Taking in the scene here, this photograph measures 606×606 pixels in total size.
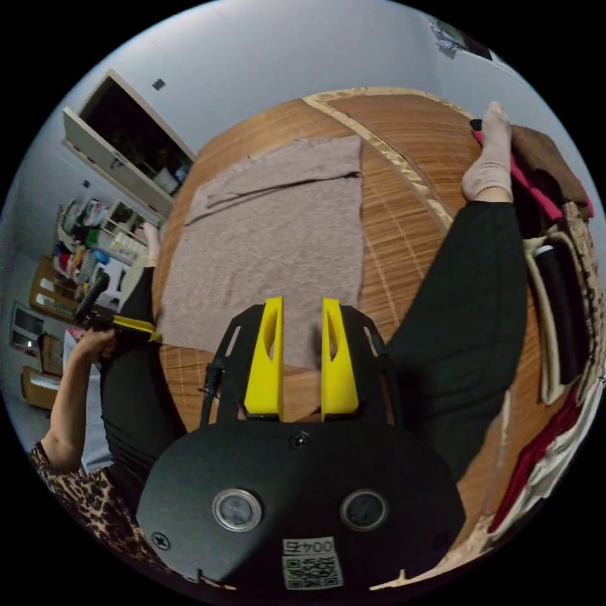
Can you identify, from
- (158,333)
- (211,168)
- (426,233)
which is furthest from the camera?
(211,168)

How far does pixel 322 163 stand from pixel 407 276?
452mm

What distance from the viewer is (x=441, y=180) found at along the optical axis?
0.35 m

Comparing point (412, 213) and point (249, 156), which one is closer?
point (412, 213)

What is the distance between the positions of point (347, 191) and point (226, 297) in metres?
0.43

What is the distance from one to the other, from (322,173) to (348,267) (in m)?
0.34

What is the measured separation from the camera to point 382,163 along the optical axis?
41.7 centimetres

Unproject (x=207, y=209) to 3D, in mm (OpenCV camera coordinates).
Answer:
(-389, -393, 586)

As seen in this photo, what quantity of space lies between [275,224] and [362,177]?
0.30m

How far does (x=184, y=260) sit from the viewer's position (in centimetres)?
55.6

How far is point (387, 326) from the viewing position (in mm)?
322

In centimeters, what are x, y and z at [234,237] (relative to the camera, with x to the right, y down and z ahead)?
(-21.3, -21.3, 48.9)

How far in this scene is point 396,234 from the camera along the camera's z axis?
35.5cm

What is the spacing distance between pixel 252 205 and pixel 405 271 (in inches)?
19.25

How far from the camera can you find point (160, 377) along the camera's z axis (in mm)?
460

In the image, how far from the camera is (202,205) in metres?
0.61

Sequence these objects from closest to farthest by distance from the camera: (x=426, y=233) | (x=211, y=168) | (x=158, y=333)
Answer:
(x=426, y=233), (x=158, y=333), (x=211, y=168)

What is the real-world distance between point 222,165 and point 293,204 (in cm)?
74.8

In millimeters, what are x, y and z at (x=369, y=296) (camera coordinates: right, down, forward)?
(133, -23, 346)

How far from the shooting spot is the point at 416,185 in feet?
1.20

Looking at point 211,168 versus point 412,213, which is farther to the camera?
point 211,168

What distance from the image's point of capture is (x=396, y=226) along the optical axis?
359 millimetres

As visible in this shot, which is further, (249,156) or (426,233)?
(249,156)
